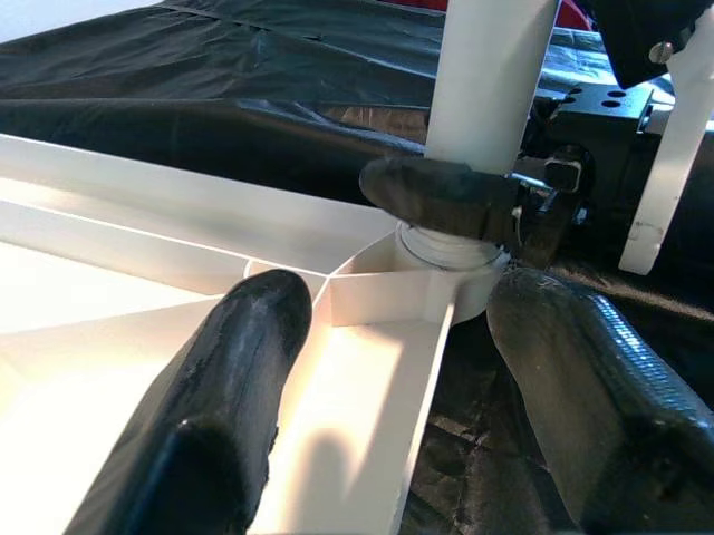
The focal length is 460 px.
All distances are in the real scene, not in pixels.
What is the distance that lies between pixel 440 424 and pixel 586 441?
10.7cm

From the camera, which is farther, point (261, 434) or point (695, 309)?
point (695, 309)

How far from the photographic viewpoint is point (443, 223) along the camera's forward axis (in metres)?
0.173

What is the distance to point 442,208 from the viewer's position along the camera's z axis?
169 millimetres

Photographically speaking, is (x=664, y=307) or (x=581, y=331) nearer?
(x=581, y=331)

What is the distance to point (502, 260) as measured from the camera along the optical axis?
190 mm

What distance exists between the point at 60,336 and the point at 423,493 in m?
0.145

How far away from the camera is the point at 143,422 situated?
0.192ft

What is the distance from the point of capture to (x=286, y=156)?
264mm

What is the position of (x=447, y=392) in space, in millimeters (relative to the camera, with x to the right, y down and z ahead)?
(35, 49, 179)

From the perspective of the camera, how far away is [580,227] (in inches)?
6.76

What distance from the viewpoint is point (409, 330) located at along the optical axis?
0.641ft

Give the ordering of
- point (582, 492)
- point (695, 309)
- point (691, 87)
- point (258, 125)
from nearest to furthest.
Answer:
point (582, 492) < point (691, 87) < point (695, 309) < point (258, 125)

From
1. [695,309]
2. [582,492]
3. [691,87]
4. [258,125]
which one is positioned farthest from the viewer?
[258,125]

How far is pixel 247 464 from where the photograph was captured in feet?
0.208

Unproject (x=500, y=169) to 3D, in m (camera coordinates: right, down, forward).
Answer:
(0.052, -0.037, 0.169)

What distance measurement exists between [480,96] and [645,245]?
76 millimetres

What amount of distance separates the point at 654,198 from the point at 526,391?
98 millimetres

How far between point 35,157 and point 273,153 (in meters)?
0.141

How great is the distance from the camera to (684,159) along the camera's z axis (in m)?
0.136

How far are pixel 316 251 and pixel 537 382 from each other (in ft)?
0.547

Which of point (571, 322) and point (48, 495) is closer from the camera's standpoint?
point (571, 322)

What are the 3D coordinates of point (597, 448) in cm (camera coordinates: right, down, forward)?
(3.3, 2.5, 6.3)
